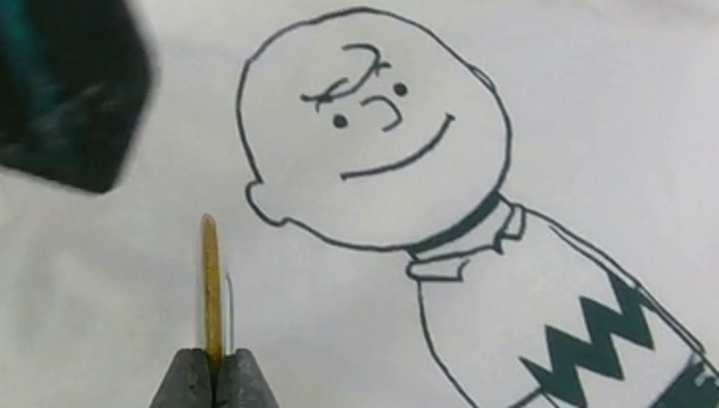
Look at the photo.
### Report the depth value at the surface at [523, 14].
327 mm.

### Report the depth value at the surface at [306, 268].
256 mm.

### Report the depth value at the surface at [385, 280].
263 mm.

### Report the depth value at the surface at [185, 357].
136 mm.

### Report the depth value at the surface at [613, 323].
279 mm.

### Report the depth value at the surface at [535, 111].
310 mm.

